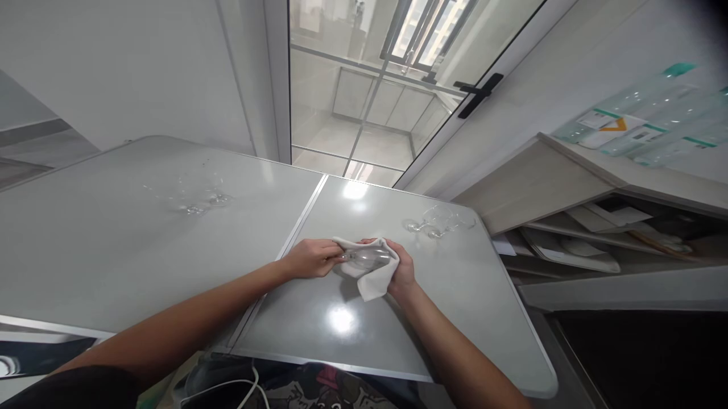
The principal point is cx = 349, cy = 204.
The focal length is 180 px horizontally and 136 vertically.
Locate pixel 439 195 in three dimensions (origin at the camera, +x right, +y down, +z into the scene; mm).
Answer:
(416, -58, 816)

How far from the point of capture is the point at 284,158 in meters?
1.029

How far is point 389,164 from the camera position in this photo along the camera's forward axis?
6.680 feet

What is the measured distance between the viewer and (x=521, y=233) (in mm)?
809

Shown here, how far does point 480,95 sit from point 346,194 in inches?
113.45

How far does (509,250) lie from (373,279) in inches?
31.13

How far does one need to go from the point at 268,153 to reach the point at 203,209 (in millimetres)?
652

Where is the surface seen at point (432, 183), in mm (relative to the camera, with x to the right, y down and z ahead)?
(405, -142, 862)

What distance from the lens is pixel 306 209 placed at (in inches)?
20.29

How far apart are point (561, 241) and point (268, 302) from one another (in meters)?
1.265

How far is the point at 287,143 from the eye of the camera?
0.956 m

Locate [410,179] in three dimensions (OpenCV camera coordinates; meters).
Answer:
(0.353, -0.201, 1.027)

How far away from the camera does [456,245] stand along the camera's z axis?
0.523m

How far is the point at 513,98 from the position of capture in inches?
22.77

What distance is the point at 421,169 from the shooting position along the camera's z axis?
95.7cm

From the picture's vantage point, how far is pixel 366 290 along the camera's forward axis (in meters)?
0.305

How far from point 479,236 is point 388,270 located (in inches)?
16.38
